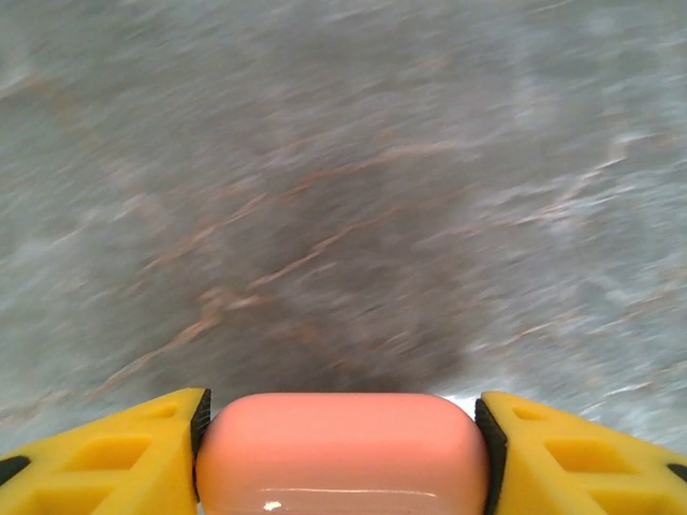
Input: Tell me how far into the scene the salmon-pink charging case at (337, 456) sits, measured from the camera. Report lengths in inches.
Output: 2.7 inches
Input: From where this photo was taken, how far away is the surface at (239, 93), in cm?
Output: 9.6 centimeters
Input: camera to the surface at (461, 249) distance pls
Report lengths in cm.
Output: 10.4 centimeters
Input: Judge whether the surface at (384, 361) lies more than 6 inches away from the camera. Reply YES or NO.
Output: NO
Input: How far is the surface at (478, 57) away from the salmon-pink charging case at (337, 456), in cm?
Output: 9.0 centimeters
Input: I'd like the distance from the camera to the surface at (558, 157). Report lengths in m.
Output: 0.101 meters
